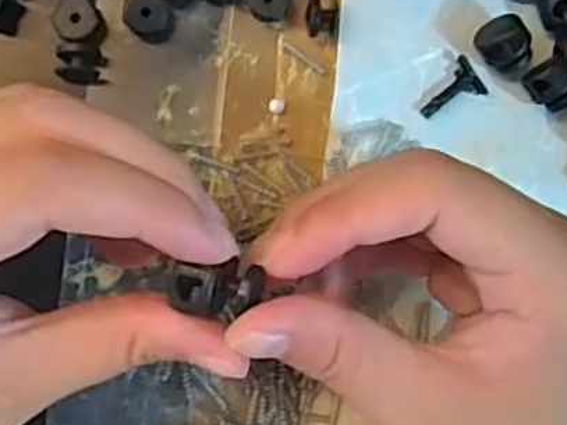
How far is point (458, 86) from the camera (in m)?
0.275
